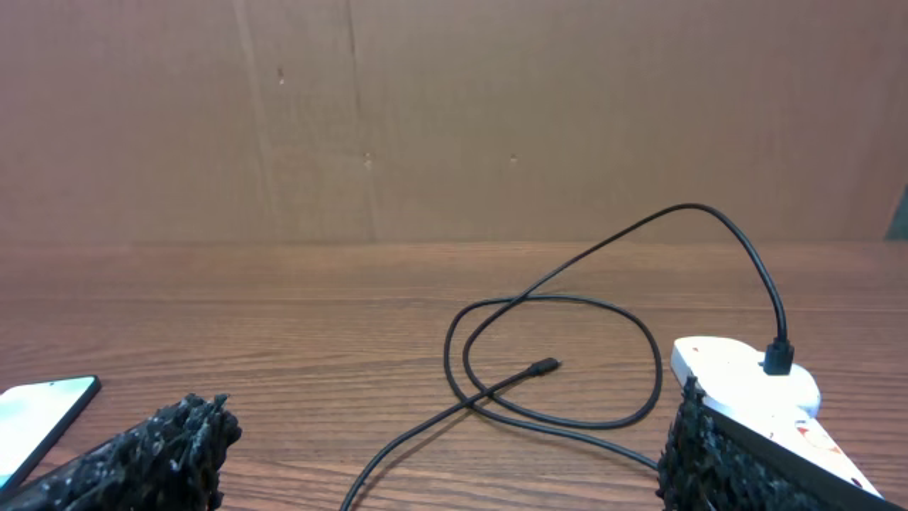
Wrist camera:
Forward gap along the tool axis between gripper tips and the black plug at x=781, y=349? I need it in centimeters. 16.0
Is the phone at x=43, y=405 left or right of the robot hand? left
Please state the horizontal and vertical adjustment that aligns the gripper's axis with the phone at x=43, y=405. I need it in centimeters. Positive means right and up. -33.0, -19.4
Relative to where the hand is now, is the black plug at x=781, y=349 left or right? right
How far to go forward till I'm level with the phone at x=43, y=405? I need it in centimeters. 21.0
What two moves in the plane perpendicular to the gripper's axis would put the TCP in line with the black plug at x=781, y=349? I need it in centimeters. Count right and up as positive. 20.2, -9.9
